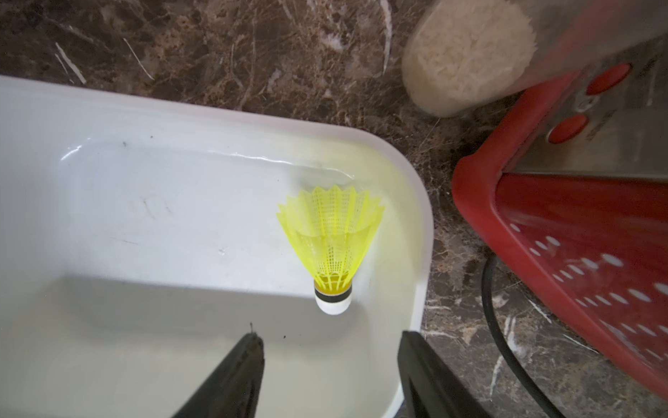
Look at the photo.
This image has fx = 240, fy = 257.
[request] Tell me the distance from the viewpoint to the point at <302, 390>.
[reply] 16.1 cm
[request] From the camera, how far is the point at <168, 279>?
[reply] 17.3 cm
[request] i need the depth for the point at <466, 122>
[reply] 17.8 cm
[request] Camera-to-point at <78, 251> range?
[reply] 16.5 cm
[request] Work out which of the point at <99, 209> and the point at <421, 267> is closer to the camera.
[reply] the point at <421, 267>
